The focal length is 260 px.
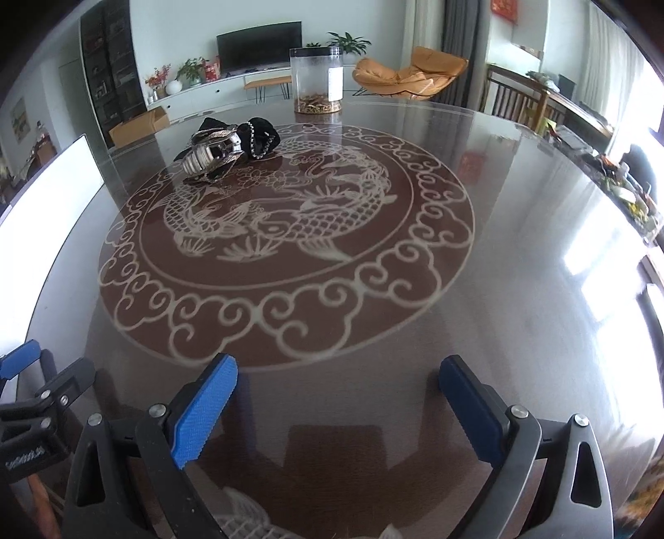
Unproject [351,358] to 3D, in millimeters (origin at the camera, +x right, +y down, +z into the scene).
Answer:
(8, 36, 121)

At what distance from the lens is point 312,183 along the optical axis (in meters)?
0.210

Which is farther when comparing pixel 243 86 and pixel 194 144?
pixel 243 86

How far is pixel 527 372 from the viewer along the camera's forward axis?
0.362ft

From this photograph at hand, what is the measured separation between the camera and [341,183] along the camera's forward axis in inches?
8.26

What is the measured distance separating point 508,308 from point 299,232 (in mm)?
149

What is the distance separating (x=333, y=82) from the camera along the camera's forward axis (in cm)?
31.2

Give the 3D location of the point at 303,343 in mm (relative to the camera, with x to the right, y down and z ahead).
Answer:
(-16, 29, 125)

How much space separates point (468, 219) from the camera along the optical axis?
18.6cm

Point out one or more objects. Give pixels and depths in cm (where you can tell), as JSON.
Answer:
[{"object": "black cloth", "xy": [256, 134], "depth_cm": 23.1}, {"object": "clear jar", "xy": [316, 78]}]

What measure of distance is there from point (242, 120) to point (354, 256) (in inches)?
14.12

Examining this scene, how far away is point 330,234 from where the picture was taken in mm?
171

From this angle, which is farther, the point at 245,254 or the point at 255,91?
the point at 255,91

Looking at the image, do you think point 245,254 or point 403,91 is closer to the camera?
point 245,254

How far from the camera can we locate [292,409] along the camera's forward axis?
10.5 centimetres

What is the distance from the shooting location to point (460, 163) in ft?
0.816

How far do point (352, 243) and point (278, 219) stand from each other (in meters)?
0.059

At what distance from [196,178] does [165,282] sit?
0.135 metres
